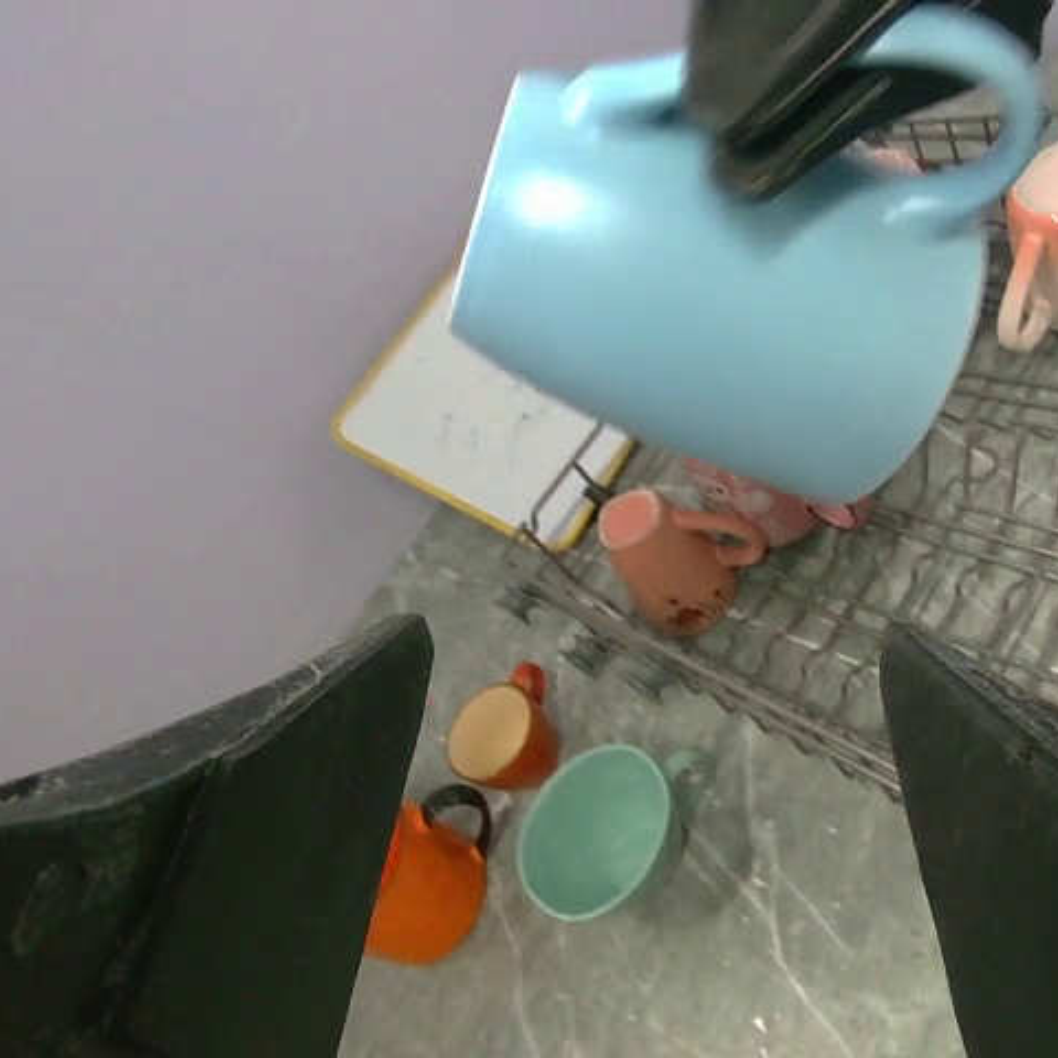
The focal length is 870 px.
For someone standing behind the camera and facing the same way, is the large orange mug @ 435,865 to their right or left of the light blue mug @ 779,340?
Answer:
Left
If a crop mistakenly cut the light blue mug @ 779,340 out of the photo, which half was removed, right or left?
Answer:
Right
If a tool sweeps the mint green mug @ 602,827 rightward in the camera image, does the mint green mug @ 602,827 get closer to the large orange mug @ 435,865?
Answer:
No
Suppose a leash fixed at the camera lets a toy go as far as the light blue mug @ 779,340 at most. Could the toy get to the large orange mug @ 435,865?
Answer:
No
